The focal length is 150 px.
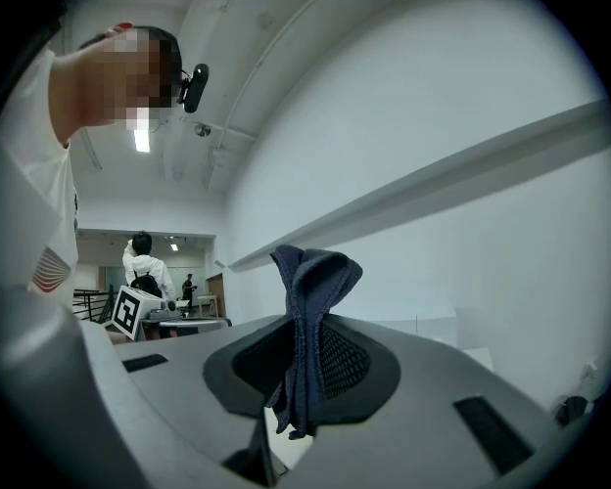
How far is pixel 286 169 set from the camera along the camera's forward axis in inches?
45.85

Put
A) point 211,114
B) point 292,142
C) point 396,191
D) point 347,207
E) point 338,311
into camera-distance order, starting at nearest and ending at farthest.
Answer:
point 396,191
point 347,207
point 338,311
point 292,142
point 211,114

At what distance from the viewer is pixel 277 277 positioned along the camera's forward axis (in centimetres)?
152.7

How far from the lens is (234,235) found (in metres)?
2.240

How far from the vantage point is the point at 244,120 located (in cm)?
149.2

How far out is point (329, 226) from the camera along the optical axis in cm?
102.8

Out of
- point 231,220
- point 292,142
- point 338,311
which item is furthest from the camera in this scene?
point 231,220

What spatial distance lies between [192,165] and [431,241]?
3465 millimetres

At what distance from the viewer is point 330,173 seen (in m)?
0.811

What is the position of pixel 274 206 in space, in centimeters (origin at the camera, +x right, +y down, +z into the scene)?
(-27.6, -33.6, 127.9)

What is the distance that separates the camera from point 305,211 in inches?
38.25

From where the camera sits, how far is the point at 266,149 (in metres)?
1.501

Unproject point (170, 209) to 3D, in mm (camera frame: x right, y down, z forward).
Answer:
(-2529, -636, 2165)

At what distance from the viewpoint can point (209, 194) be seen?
2.729m

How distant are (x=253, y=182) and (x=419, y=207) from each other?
1764mm

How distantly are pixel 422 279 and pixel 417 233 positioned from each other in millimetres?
220

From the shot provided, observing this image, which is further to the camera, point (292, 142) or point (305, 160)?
point (292, 142)

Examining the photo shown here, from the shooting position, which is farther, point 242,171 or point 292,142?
point 242,171

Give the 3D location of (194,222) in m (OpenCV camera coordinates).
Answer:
(-2.145, -0.414, 2.446)

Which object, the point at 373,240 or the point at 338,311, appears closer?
the point at 373,240

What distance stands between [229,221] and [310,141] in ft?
7.032

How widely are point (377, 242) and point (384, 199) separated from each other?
0.783 feet

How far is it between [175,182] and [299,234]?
3.026 m
